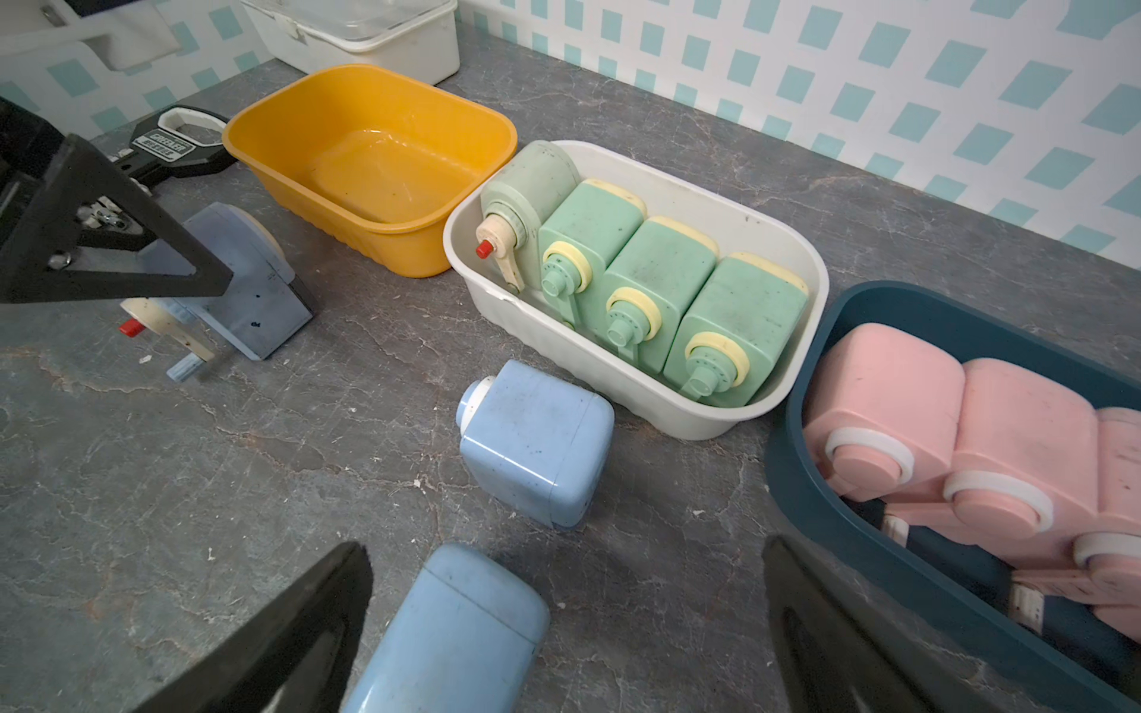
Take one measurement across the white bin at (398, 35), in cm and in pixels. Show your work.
True size ≈ 26.3 cm
Edge pixels: (264, 42), (457, 42)
Size in the image = 457 - 264 = 193 px
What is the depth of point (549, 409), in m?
0.194
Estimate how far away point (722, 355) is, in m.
0.219
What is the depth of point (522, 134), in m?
0.462
